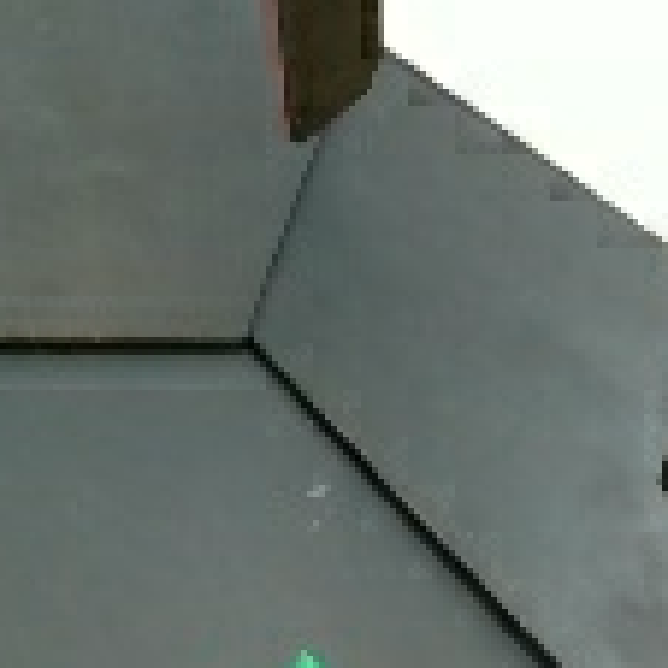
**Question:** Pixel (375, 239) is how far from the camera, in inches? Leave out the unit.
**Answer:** 24.0

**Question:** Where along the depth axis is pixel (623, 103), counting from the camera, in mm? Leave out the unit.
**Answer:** 629

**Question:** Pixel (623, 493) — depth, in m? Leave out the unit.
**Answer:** 0.472

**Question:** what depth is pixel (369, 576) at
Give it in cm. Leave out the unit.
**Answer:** 45.5

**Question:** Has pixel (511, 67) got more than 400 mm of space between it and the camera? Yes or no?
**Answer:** yes

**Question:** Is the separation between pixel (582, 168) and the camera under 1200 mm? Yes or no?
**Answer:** yes

